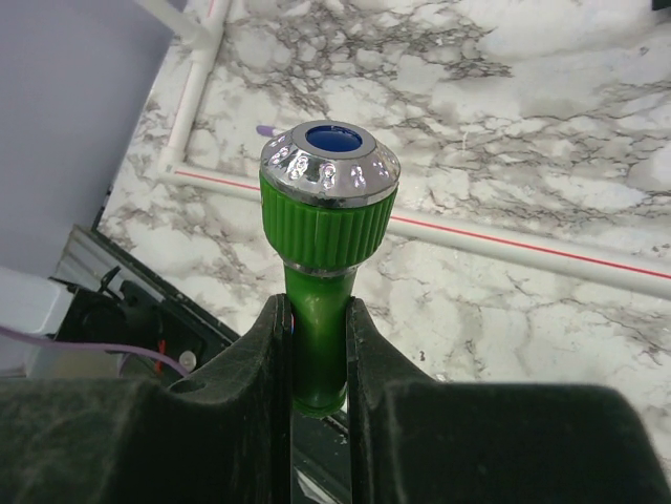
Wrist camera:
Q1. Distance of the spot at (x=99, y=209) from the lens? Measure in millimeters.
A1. ~746 millimeters.

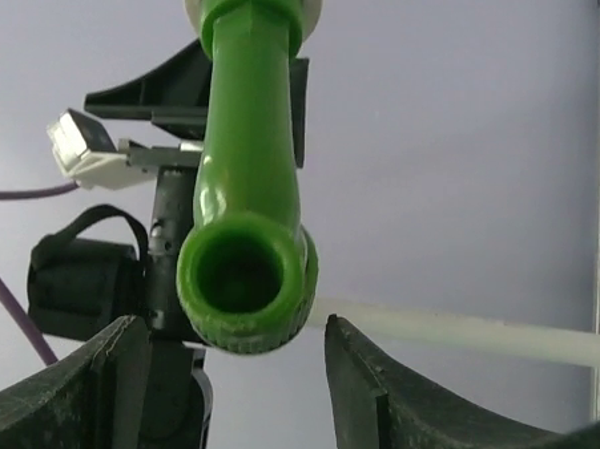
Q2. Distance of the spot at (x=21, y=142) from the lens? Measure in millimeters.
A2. ~651 millimeters.

